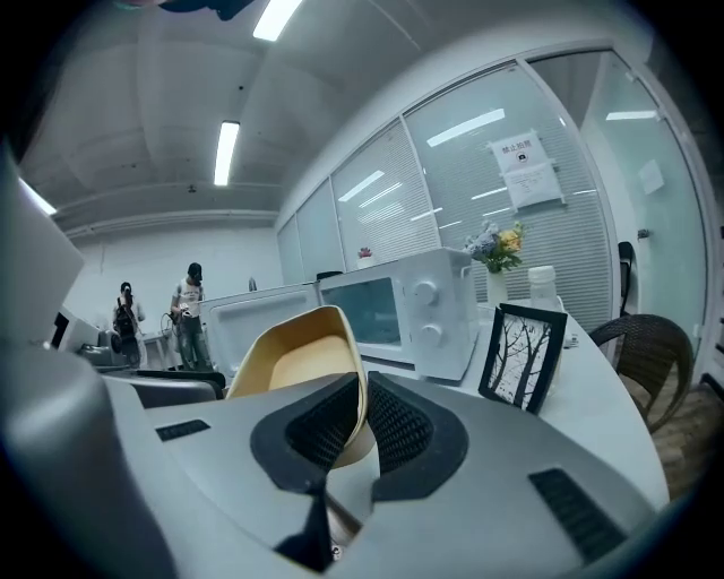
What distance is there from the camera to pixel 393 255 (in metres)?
1.452

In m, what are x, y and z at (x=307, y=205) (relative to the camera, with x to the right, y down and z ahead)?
(-0.857, -1.269, 2.379)

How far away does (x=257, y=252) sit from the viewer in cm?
321.9

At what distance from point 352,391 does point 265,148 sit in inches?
142.93

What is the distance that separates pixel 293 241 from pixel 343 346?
3.084 meters

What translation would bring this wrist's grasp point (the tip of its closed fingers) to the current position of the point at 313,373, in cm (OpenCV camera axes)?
(-4.3, 3.2, 5.2)

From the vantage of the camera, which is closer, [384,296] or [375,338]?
[384,296]

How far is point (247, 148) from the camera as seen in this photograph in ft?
6.707

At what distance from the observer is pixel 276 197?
10.432 feet

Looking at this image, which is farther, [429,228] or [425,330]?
[429,228]

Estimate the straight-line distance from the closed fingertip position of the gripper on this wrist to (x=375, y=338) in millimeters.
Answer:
380

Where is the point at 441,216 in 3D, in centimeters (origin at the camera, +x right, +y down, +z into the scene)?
(55.5, -51.4, 110.3)

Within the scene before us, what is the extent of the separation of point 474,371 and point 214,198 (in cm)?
431.5

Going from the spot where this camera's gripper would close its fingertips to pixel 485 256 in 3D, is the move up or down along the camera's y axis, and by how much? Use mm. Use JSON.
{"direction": "up", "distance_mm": 163}

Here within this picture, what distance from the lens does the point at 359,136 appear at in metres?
1.481

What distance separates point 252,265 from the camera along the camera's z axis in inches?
123.73

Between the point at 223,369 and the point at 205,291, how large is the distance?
11.191 feet

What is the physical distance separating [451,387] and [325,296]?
17.70 inches

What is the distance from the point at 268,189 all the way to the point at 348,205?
7.953ft

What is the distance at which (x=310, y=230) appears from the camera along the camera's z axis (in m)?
2.384

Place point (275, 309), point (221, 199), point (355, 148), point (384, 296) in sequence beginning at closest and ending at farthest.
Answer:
point (384, 296) → point (275, 309) → point (355, 148) → point (221, 199)

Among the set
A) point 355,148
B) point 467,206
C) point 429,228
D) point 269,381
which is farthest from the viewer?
point 355,148

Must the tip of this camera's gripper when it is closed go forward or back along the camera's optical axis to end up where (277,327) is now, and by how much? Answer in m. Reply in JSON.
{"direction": "forward", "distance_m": 0.084}

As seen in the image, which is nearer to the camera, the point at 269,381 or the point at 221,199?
the point at 269,381

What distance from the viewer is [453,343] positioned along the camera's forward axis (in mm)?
268

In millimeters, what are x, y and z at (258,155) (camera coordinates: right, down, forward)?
(-1845, -2344, 2271)

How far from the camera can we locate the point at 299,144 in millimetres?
2303
